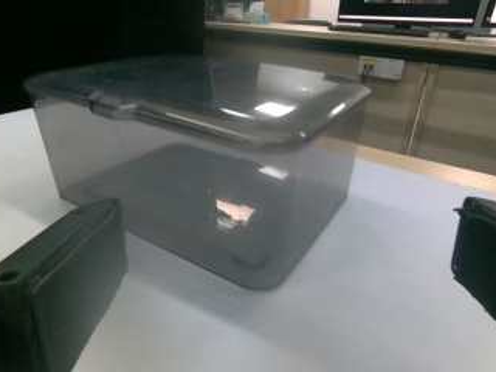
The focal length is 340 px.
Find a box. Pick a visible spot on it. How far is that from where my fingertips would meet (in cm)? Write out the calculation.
Where the fingertips would meet: at (284, 205), depth ≈ 11.2 cm
Box: at (211, 138), depth ≈ 17.5 cm
Ahead = object depth − fingertip depth = 17.5 − 11.2 = 6.3 cm
Right of the fingertips ≈ -3.3 cm
Down from the fingertips ≈ -3.1 cm
Straight-line distance = √(ahead² + right² + down²) = √(6.3² + (-3.3)² + (-3.1)²) = 7.8 cm
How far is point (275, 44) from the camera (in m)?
1.188
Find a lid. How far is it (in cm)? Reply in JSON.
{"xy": [254, 104], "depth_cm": 19.9}
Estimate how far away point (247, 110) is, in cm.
18.8
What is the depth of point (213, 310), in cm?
19.7
